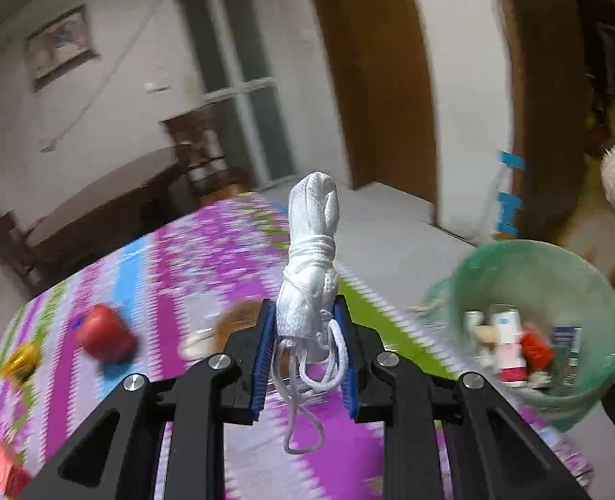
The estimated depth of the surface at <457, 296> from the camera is 29.6 cm.
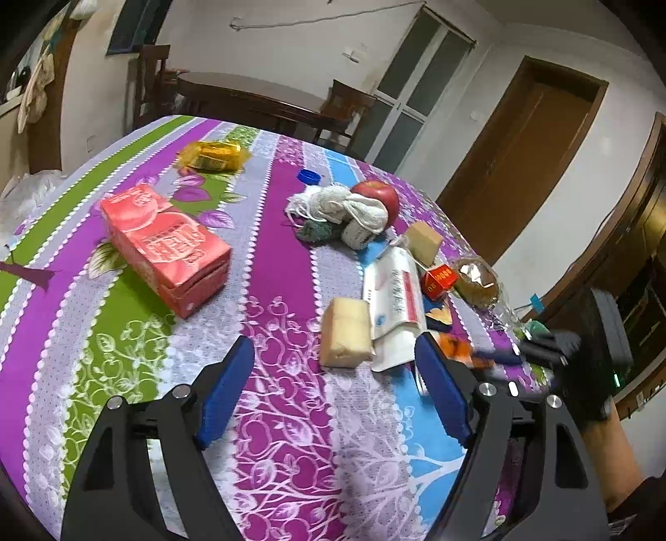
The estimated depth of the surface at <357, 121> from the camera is 207.6 cm.
